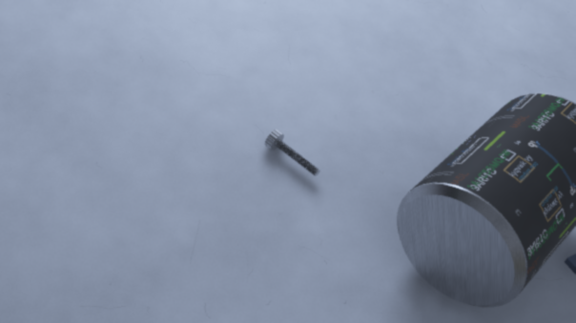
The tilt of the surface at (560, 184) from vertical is 59°.
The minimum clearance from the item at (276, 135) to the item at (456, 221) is 5.8cm.
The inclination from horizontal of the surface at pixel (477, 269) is 90°.
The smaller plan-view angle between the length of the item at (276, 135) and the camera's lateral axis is 40°.
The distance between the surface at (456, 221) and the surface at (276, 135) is 12.5cm.
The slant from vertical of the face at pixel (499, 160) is 75°.
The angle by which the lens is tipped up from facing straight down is 43°.
